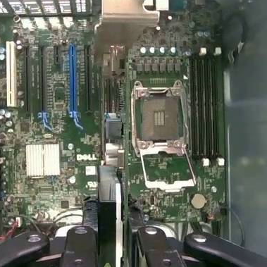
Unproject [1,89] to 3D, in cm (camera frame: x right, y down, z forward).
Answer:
(-17.7, -5.9, 35.2)

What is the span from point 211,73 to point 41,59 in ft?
0.764

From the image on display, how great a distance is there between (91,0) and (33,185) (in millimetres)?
251

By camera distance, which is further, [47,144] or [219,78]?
[219,78]

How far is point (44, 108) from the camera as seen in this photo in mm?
362

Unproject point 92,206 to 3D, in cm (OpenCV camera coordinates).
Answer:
(-2.1, 3.7, 14.0)

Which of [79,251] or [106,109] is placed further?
[106,109]

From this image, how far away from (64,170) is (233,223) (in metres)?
0.234

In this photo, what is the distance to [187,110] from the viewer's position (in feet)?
1.286

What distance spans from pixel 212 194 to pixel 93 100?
20.8 cm

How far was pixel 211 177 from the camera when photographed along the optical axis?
1.311 ft

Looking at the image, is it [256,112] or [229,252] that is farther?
[256,112]

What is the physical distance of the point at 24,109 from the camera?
35.1cm

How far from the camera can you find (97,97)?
0.372 m

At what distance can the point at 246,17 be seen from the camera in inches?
13.39

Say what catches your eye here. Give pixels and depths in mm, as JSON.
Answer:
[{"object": "gpu", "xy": [111, 196], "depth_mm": 137}, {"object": "green motherboard", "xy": [49, 118], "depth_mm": 363}, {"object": "open CPU socket", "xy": [161, 118], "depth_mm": 385}]

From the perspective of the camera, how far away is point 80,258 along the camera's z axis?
0.278ft

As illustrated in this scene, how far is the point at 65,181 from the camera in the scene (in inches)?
14.49
